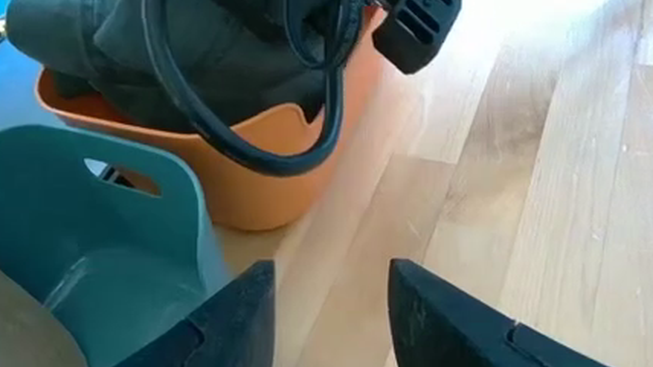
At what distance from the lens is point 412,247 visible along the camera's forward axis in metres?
0.32

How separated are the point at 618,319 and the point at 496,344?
247mm

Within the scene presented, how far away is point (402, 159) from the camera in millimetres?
369

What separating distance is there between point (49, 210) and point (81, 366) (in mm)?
106

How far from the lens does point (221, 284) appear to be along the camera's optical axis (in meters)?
0.25

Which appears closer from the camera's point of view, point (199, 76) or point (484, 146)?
point (199, 76)

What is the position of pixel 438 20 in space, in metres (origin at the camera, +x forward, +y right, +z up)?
(0.260, 0.056, 0.083)

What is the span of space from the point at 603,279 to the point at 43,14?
1.162 feet

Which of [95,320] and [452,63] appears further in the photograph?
[452,63]

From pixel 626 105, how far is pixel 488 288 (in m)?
0.18

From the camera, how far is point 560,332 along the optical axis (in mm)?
273

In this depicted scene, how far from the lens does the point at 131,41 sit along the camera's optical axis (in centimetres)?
25.6

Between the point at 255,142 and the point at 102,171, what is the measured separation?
10.6 centimetres

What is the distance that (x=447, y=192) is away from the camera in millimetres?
344

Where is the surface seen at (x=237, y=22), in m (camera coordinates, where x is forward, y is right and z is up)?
(0.238, -0.044, 0.078)

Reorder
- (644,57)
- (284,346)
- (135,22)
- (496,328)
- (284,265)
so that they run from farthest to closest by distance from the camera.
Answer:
(644,57), (284,265), (284,346), (135,22), (496,328)

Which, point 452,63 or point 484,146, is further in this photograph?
point 452,63

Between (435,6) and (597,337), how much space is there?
192mm

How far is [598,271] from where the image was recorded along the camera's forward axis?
0.29m

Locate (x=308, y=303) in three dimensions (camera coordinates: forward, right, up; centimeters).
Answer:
(30.6, -1.2, -7.5)

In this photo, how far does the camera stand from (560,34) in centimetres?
42.6

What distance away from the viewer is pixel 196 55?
0.25 metres

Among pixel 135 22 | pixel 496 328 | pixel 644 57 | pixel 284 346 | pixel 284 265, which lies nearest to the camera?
pixel 496 328
